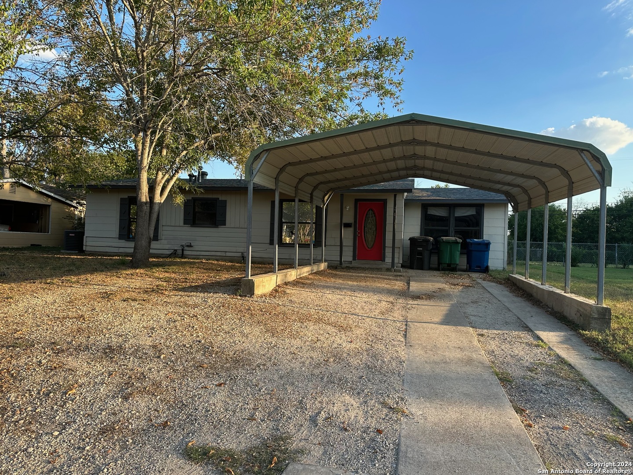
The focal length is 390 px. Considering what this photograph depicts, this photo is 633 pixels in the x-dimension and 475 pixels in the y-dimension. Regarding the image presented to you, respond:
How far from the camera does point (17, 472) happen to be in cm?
216

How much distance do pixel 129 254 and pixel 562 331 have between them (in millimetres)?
13526

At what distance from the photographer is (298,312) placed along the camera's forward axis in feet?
19.8

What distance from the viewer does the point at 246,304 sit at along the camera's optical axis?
6.26m

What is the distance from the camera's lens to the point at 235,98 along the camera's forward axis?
899 centimetres

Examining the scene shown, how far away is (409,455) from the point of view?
93.3 inches

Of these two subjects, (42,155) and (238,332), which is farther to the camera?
(42,155)

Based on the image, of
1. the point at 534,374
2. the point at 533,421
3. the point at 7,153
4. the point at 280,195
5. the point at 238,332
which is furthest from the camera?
the point at 280,195

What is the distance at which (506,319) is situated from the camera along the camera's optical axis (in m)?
6.21

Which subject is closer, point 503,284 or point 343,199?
point 503,284

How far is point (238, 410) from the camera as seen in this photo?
2.93m

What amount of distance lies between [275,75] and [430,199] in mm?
7604

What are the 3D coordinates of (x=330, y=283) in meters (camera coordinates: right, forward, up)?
(0.33, 9.20, -1.07)

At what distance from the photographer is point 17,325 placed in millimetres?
4633

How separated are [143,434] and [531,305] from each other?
7.17m

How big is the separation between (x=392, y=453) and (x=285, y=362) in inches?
67.9

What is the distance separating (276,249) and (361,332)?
3.74m

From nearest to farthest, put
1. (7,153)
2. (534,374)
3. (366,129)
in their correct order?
(534,374), (366,129), (7,153)

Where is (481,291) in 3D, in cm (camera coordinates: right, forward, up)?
(377, 895, -124)

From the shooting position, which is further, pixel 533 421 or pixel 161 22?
pixel 161 22

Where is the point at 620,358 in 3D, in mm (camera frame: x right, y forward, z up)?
(3301, 4258, -1312)

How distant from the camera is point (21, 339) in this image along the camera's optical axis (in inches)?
163

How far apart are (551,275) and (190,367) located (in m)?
12.6
